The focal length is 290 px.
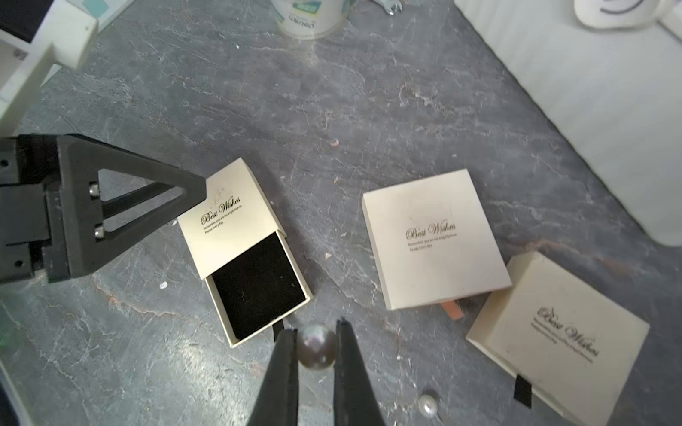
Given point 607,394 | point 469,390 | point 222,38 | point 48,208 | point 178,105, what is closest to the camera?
point 48,208

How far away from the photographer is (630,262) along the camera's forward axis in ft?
0.91

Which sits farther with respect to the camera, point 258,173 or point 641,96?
point 258,173

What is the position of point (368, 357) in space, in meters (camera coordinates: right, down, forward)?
(0.021, 0.114, 0.261)

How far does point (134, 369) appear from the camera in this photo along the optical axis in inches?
10.16

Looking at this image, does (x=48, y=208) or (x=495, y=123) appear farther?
(x=495, y=123)

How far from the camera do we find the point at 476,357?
0.26 meters

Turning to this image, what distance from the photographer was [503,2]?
11.15 inches

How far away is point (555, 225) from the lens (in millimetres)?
286

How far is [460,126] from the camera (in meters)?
0.31

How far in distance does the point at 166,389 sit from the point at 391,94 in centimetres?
35.3

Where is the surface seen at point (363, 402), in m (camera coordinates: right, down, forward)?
(0.004, 0.037, 0.066)

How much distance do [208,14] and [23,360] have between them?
43.0cm

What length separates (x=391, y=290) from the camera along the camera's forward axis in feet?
0.78

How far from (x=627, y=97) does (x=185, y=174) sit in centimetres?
32.0

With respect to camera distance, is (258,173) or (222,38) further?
(222,38)

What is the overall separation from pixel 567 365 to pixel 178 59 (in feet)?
1.60

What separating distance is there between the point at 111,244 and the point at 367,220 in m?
0.19

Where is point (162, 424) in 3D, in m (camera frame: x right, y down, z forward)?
(-0.155, 0.170, 0.247)

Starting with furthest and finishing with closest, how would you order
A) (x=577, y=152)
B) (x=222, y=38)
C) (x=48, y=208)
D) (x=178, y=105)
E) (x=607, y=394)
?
(x=222, y=38) > (x=178, y=105) > (x=577, y=152) > (x=607, y=394) > (x=48, y=208)

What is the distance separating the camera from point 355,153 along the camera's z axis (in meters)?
0.31

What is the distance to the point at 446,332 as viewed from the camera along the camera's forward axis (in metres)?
0.26
